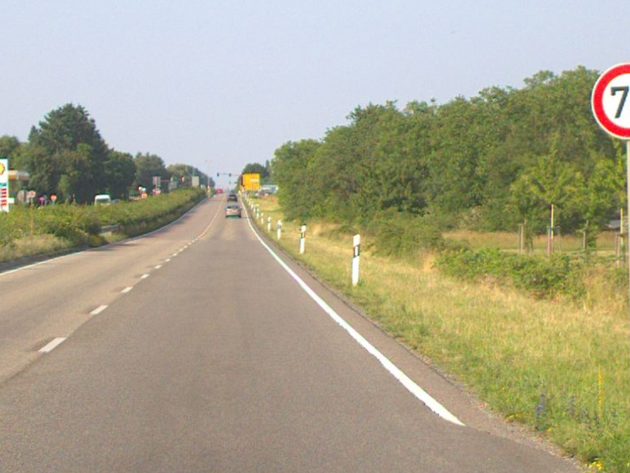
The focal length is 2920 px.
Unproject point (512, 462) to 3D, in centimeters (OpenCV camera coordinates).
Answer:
(121, 137, 1783)

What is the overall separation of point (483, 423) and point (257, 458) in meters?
3.58

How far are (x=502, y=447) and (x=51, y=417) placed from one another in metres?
3.98

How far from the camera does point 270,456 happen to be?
18303 mm

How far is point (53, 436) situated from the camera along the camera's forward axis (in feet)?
65.3

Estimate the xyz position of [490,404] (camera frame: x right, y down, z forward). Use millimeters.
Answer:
(1397, 1326, 23244)

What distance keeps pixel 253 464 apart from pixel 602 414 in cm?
363

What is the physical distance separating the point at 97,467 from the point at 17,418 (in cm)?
415

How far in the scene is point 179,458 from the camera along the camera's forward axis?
1811cm

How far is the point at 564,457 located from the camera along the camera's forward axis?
723 inches

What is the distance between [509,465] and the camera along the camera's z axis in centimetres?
1759

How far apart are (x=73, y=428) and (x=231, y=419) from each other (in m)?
1.29

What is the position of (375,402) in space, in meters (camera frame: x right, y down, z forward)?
(0.48, 1.32, 23.31)

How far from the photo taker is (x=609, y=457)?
17.0m

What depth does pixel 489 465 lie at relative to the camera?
57.8 feet

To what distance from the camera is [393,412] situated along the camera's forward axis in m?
22.5

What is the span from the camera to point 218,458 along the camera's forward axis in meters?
18.1
